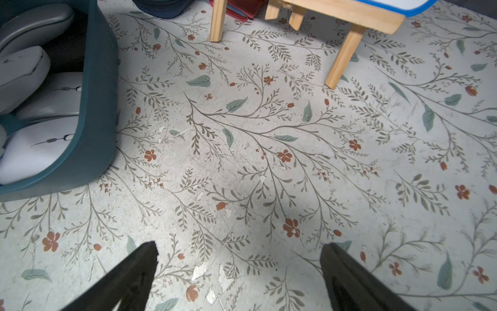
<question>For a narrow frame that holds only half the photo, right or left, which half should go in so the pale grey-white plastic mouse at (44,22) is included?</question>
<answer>left</answer>
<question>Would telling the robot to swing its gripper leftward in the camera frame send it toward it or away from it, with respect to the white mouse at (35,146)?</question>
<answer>toward it</answer>
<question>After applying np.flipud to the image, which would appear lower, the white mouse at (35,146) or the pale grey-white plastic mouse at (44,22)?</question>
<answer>the pale grey-white plastic mouse</answer>
